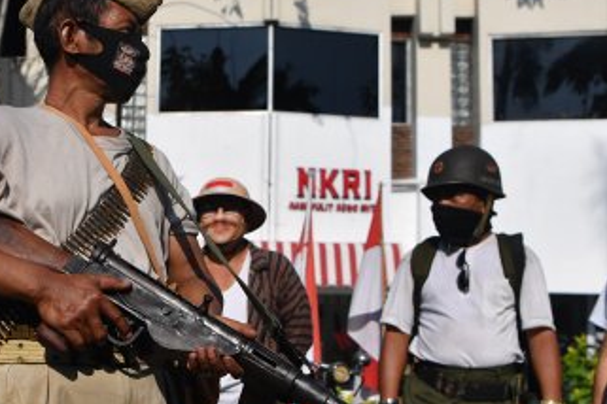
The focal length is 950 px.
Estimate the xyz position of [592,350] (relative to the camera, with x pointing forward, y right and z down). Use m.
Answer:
(9.16, 2.61, 1.38)

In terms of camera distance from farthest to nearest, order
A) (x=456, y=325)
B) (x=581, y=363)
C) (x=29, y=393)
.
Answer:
(x=581, y=363)
(x=456, y=325)
(x=29, y=393)

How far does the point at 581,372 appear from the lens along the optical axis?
8.96m

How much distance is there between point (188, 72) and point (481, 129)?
4699mm

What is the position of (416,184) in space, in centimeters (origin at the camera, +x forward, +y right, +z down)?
(1561, 175, -26)

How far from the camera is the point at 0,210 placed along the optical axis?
2012 millimetres

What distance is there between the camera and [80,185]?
6.93ft

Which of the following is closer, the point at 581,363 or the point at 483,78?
the point at 581,363

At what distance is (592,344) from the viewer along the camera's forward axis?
912cm

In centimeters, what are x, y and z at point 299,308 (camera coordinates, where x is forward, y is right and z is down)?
(470, -2, 53)

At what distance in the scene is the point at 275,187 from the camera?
1461 cm

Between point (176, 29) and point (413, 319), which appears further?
point (176, 29)

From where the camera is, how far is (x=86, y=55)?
224 centimetres

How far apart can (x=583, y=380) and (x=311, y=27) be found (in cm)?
804

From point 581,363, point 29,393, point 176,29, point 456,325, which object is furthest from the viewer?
point 176,29

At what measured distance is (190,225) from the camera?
8.01ft

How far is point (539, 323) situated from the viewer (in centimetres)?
431

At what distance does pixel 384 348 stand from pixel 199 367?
2326 millimetres

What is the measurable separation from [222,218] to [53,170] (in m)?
2.62

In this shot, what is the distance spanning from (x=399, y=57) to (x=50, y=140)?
585 inches

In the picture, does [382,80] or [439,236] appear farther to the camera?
[382,80]

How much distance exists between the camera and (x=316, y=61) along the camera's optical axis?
15.3 m

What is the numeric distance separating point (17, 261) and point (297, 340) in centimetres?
286
